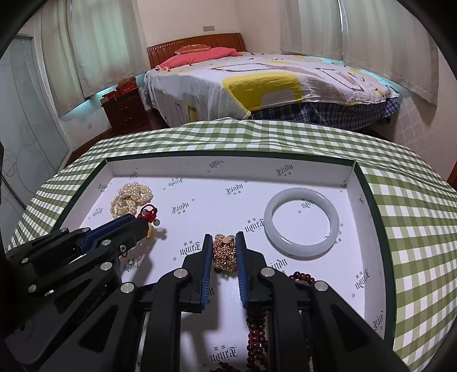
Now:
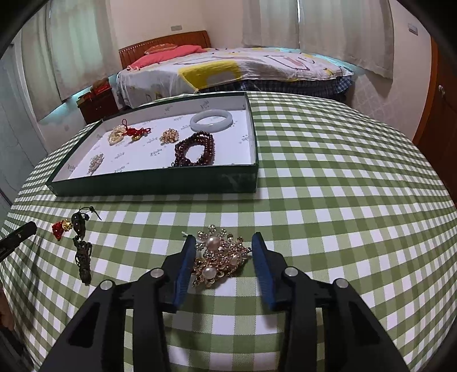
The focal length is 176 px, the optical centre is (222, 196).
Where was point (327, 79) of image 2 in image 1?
[379, 102]
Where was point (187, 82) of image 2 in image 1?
[236, 101]
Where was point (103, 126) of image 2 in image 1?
[109, 169]
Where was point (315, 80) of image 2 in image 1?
[369, 103]
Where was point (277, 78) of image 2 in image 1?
[337, 101]
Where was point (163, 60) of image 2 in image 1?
[195, 62]
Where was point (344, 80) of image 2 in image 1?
[392, 103]
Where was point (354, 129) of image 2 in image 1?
[444, 221]
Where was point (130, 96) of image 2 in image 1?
[158, 99]
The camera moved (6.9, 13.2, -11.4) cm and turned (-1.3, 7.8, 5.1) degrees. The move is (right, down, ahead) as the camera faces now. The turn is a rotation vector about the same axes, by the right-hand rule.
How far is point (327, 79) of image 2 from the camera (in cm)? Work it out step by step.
Same point in image 1: (379, 102)
Lens distortion: too large to triangulate
Depth ≈ 76.9 cm
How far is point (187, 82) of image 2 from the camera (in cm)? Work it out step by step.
Same point in image 1: (236, 101)
Lens distortion: too large to triangulate
Depth ≈ 43.2 cm
